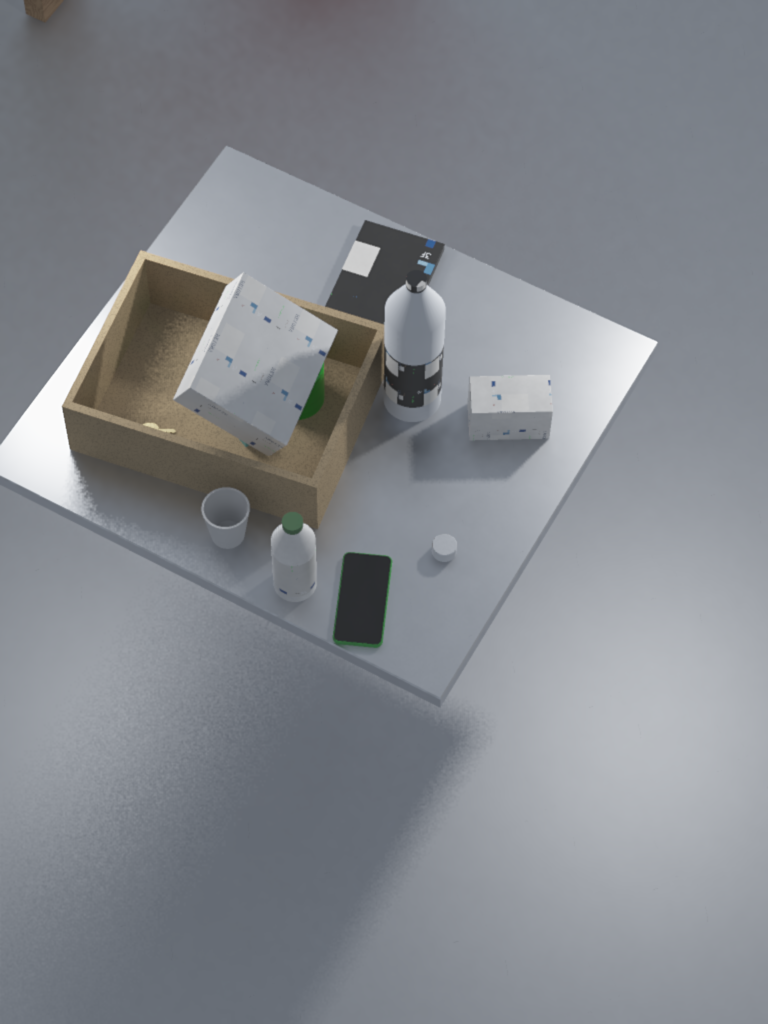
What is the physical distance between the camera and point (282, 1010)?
4.095 meters

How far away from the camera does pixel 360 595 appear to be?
3623 millimetres

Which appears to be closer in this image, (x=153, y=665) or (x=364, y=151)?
(x=153, y=665)

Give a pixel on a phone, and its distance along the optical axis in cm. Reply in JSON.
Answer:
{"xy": [362, 599], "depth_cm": 362.0}

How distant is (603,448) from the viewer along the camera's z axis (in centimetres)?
464.8

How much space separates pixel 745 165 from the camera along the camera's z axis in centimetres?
498.7

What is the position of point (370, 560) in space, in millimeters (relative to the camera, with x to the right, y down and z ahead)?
(-20, 71, 3652)

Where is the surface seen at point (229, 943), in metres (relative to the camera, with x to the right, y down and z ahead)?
(-0.257, 0.718, 4.152)

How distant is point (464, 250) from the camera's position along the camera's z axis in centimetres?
487.4

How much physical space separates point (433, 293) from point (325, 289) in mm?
367

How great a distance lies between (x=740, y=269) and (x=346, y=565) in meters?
1.526

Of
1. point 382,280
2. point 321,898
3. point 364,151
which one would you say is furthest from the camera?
point 364,151

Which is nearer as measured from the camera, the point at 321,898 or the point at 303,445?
the point at 303,445

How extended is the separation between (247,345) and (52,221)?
140.6cm

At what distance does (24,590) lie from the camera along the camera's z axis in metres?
4.484

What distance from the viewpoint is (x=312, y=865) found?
13.857ft

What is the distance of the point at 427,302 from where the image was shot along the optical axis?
3562 millimetres

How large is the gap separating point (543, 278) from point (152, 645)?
42.49 inches

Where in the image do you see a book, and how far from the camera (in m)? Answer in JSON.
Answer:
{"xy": [381, 269], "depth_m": 3.909}
